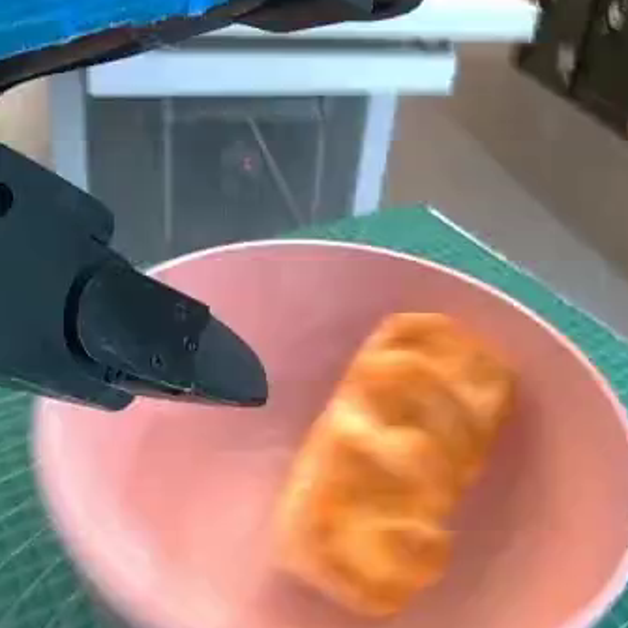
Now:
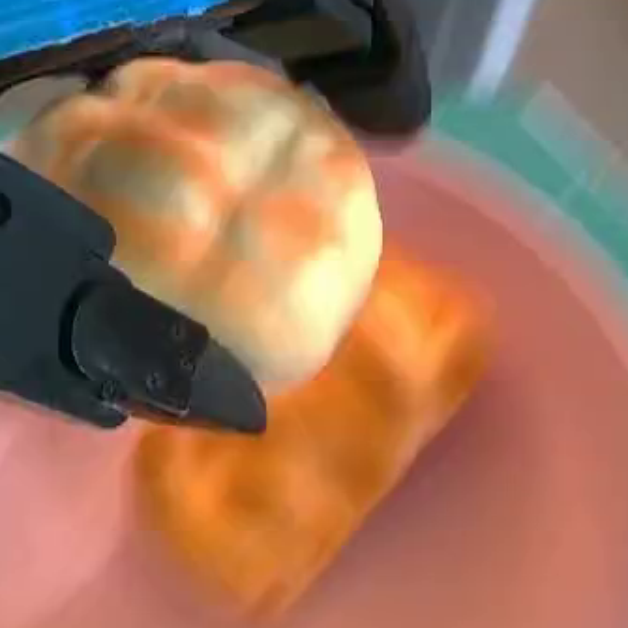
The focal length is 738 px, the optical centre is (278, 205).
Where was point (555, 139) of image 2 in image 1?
[461, 240]
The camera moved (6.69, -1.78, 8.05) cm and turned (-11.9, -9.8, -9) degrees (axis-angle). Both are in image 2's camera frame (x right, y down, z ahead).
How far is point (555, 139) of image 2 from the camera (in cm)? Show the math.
Match in image 1: (461, 240)
Lens distortion: small
Without the rotation = (461, 240) rotated by (11.9, 9.8, 9) degrees = (608, 124)
Parallax in x = 608 - 555 = 53 px
Pixels from centre = 608 - 278 = 330 px
Depth = (focal length × move right - pixels from centre × move ahead) / parallax = (738 × 6.69 - 330 × 8.05) / 53 = (4937.22 - 2656.5) / 53 = 2280.72 / 53 = 43.0 cm
